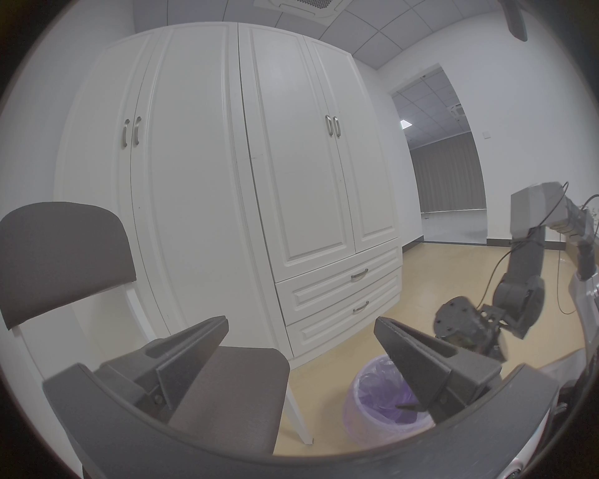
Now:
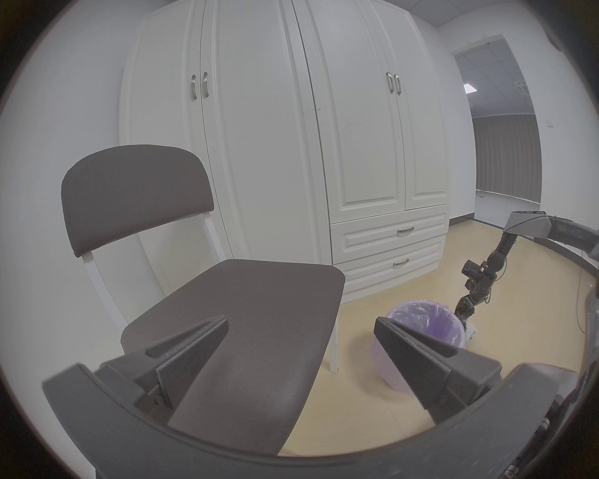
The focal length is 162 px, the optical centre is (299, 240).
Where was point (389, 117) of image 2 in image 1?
[330, 161]
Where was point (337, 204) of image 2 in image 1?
[280, 260]
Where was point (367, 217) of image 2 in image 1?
[316, 268]
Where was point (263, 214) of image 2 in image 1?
[196, 280]
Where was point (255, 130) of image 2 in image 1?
[183, 183]
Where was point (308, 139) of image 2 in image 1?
[243, 191]
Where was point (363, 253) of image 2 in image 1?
[318, 306]
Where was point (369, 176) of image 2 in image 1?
[313, 225]
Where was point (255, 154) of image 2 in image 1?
[183, 211]
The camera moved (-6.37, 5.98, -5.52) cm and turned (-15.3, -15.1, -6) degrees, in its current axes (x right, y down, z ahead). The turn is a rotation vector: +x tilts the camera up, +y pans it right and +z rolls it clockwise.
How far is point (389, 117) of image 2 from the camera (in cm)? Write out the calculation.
In image 1: (330, 161)
Lens distortion: too large to triangulate
Depth by eye ≈ 53.1 cm
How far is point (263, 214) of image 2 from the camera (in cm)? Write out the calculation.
In image 1: (196, 280)
Lens distortion: too large to triangulate
Depth by eye ≈ 57.9 cm
